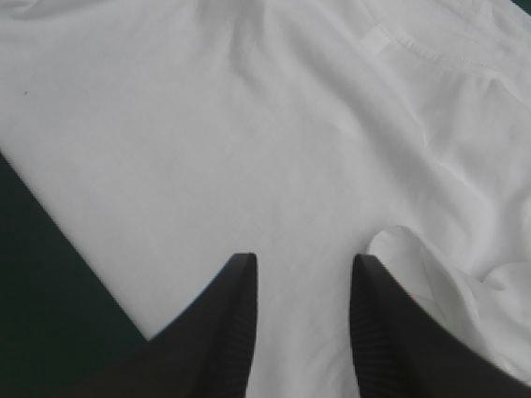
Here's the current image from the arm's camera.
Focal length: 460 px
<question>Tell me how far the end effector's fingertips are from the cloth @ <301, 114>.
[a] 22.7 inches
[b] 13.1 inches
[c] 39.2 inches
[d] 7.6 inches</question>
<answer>d</answer>
